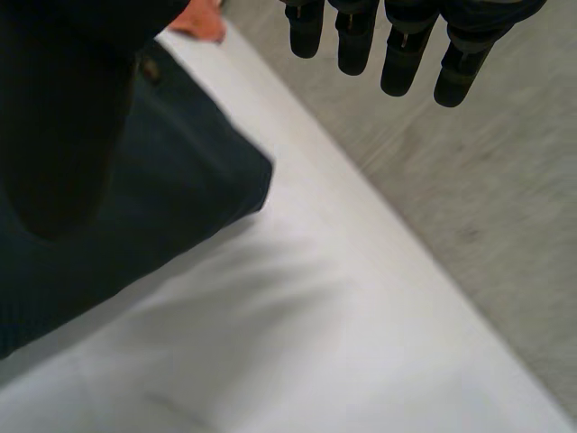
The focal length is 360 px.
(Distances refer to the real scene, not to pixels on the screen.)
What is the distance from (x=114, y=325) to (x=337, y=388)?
0.15 metres

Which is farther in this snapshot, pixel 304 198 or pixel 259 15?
pixel 259 15

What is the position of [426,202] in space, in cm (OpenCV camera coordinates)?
(23.7, -1.8, 59.3)

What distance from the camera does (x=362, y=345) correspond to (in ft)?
0.96

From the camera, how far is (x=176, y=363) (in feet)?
0.60

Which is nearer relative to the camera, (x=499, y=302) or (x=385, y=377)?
(x=385, y=377)

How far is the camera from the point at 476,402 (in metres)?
0.35

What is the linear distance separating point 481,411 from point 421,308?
11.5 centimetres

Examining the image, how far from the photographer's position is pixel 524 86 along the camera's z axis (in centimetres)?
50.7

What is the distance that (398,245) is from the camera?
1.714 ft

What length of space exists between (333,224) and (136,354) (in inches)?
11.10

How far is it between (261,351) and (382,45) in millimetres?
596

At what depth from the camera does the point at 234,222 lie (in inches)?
11.71

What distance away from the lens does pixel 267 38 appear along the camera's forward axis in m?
0.80

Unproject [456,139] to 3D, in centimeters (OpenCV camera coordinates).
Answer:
(27.3, -11.8, 56.3)

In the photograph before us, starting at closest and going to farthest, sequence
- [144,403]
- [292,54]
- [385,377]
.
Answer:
[144,403], [385,377], [292,54]

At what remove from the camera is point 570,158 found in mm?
476
